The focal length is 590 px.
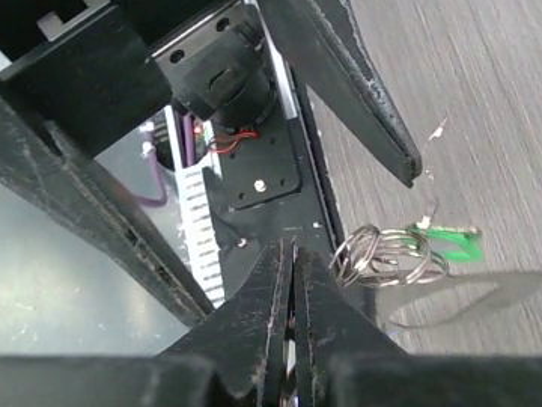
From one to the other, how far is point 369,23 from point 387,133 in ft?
1.29

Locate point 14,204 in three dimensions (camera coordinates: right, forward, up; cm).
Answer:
(-26.2, 61.7, 0.0)

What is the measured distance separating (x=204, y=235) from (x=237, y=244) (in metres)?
0.04

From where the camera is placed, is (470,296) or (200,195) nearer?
(470,296)

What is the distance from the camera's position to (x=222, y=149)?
0.54 metres

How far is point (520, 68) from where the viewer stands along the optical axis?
475 mm

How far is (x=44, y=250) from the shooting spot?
591 millimetres

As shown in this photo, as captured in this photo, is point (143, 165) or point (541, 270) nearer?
point (541, 270)

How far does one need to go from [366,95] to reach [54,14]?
0.09 m

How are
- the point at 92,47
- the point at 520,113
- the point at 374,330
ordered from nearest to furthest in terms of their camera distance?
the point at 374,330, the point at 92,47, the point at 520,113

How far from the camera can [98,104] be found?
7.44 inches

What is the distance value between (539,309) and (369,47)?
0.27 metres

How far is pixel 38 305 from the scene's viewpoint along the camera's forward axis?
22.75 inches

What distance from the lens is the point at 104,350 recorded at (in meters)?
0.54

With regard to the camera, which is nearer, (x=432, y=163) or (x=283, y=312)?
(x=283, y=312)

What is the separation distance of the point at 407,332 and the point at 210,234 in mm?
192

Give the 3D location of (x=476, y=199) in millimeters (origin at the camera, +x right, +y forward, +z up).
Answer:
(164, 463, 3)

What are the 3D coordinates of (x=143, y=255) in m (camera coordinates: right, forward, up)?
(-0.034, 0.160, -0.014)

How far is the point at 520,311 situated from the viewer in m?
0.43

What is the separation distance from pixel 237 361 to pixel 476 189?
1.390 feet

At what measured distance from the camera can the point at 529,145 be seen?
459 mm

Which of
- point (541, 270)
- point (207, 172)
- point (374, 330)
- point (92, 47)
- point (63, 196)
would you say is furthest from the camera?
point (207, 172)

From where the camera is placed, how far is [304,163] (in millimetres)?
517
